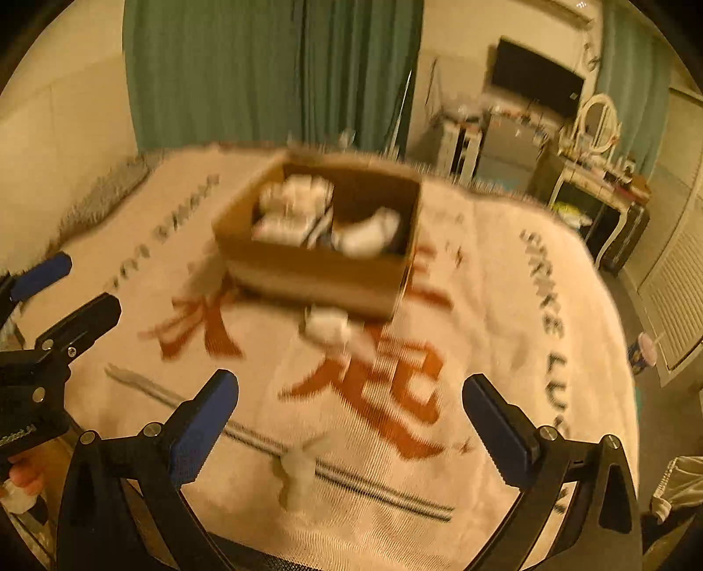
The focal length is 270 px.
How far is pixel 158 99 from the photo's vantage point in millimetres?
703

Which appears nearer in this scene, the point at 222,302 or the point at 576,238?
the point at 222,302

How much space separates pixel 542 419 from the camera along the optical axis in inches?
8.88

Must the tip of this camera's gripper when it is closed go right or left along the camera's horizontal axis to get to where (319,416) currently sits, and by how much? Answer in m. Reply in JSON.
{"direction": "left", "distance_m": 0.031}

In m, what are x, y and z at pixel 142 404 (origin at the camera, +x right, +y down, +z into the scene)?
(-0.236, 0.124, 0.220)

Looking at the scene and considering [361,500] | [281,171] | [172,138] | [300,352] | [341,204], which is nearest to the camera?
[361,500]

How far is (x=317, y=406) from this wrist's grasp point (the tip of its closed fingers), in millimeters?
134

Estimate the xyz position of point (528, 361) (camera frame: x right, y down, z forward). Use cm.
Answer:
(21.9, 8.2, 27.5)

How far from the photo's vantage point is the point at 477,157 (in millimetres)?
1476

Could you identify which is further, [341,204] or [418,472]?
[341,204]

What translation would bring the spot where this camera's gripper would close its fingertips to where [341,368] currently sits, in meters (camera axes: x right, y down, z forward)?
(-0.011, 0.039, 0.141)

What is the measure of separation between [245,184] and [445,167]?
148.6 centimetres

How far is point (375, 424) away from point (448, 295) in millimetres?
210

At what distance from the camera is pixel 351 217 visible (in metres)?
0.427

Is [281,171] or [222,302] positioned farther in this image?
[281,171]

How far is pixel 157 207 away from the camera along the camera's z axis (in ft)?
1.619

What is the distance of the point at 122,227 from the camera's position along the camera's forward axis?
0.452 m

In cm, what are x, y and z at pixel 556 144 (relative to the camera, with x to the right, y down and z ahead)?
(151.2, -110.5, 131.9)

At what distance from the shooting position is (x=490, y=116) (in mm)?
1270

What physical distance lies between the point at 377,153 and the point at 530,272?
206.9 centimetres

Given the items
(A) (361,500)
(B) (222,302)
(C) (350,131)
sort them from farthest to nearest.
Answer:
(C) (350,131)
(B) (222,302)
(A) (361,500)

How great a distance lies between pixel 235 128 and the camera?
1265 mm

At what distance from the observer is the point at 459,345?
308 mm

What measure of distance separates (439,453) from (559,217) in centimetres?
68.0

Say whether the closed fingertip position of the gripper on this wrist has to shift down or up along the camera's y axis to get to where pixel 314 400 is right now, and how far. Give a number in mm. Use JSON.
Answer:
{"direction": "down", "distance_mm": 64}

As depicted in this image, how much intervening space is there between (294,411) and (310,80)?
2.346 metres

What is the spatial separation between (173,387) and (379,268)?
0.257 metres
